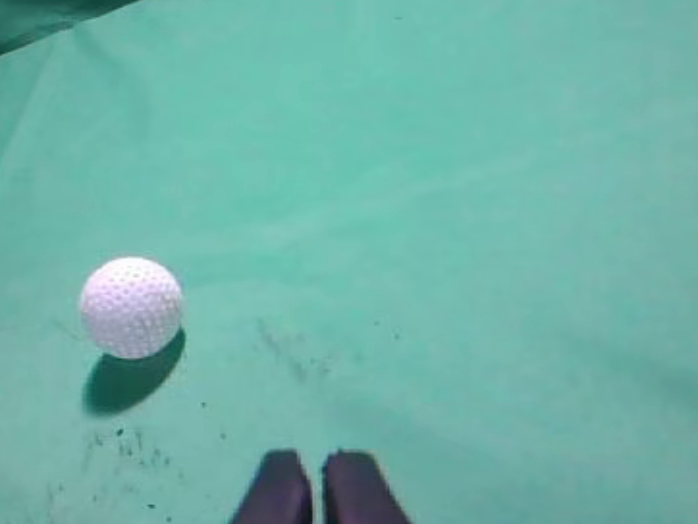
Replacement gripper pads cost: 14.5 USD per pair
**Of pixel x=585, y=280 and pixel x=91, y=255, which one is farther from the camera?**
pixel x=91, y=255

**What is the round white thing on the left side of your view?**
a dimpled ball

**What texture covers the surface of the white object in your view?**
small round dimples

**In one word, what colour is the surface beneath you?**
green

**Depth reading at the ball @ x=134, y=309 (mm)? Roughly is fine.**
approximately 347 millimeters

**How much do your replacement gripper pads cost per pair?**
14.5 USD

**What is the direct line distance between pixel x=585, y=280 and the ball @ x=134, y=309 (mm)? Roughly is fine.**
approximately 161 millimeters

